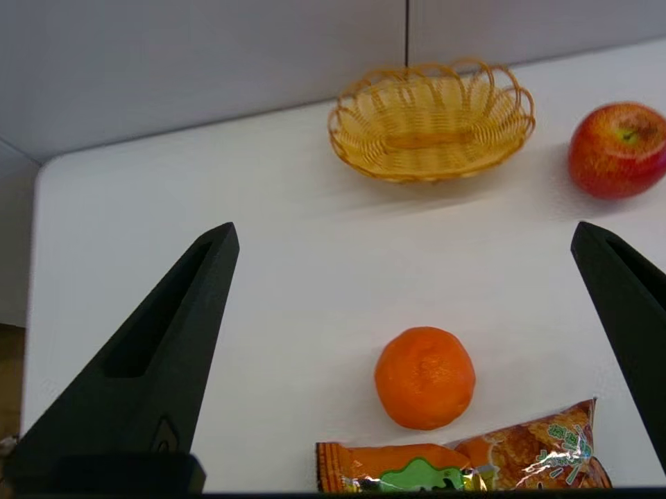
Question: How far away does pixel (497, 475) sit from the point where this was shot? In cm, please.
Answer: about 30 centimetres

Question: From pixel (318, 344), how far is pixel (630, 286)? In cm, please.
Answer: about 32 centimetres

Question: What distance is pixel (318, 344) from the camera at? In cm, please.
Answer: about 40 centimetres

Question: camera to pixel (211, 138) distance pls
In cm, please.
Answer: about 49 centimetres

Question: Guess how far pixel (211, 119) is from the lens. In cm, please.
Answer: about 49 centimetres

